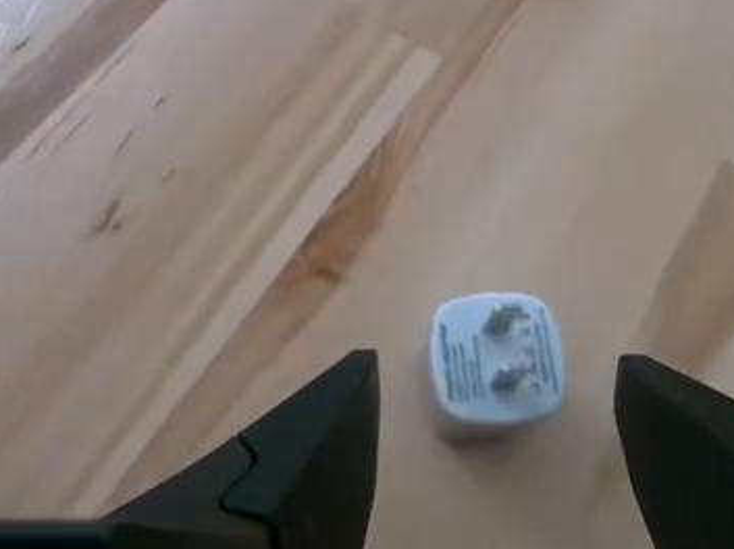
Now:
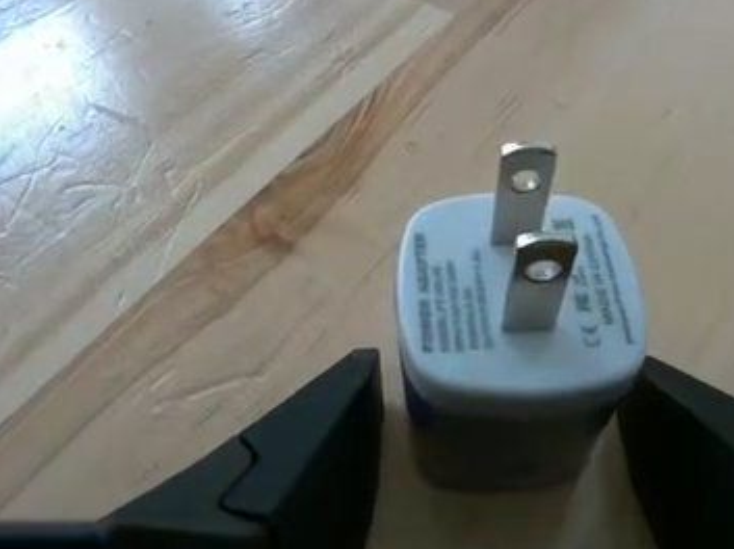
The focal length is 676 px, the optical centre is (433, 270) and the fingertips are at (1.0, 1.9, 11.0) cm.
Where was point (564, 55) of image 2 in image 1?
[526, 99]
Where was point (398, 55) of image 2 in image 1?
[399, 102]
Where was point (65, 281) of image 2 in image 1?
[187, 306]
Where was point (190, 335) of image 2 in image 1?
[281, 346]
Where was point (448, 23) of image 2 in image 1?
[437, 68]
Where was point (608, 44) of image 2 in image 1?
[559, 88]
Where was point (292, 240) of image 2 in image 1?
[339, 271]
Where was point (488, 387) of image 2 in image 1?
[483, 420]
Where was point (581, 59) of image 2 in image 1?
[539, 103]
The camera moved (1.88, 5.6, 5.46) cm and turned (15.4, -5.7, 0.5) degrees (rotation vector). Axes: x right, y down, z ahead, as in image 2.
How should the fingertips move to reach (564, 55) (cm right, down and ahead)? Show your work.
Same point in image 1: (526, 99)
Lens distortion: small
With the camera's turn undone = (526, 99) rotated by (-15.4, 5.7, -0.5) degrees = (591, 282)
Disparity in y = 282 − 55 = 227 px
Pixels from centre = 282 − 270 = 12 px
Depth = (focal length × move down − pixels from centre × move ahead) ÷ disparity = (676 × 5.6 − 12 × 5.46) ÷ 227 = (3785.6 − 65.52) ÷ 227 = 3720.08 ÷ 227 = 16.4 cm
Right of the camera = (x − centre x) × depth ÷ focal length = (564 − 433) × 16.4 ÷ 676 = 3.2 cm
Down from the camera = (y − centre y) × depth ÷ focal length = (55 − 270) × 16.4 ÷ 676 = -5.2 cm
From the fingertips = (right, down, depth) − fingertips = (3.2, -5.2, 16.4) − (1.0, 1.9, 11.0) = (2.2, -7.1, 5.4) cm
Between the fingers? no
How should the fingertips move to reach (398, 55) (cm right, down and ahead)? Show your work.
Same point in image 1: (399, 102)
Lens distortion: small
With the camera's turn undone = (399, 102) rotated by (-15.4, 5.7, -0.5) degrees = (466, 287)
Disparity in y = 287 − 55 = 232 px
Pixels from centre = 287 − 270 = 17 px
Depth = (focal length × move down − pixels from centre × move ahead) ÷ disparity = (676 × 5.6 − 17 × 5.46) ÷ 232 = (3785.6 − 92.82) ÷ 232 = 3692.78 ÷ 232 = 15.9 cm
Right of the camera = (x − centre x) × depth ÷ focal length = (398 − 433) × 15.9 ÷ 676 = -0.8 cm
Down from the camera = (y − centre y) × depth ÷ focal length = (55 − 270) × 15.9 ÷ 676 = -5.1 cm
From the fingertips = (right, down, depth) − fingertips = (-0.8, -5.1, 15.9) − (1.0, 1.9, 11.0) = (-1.8, -7.0, 4.9) cm
Between the fingers? no
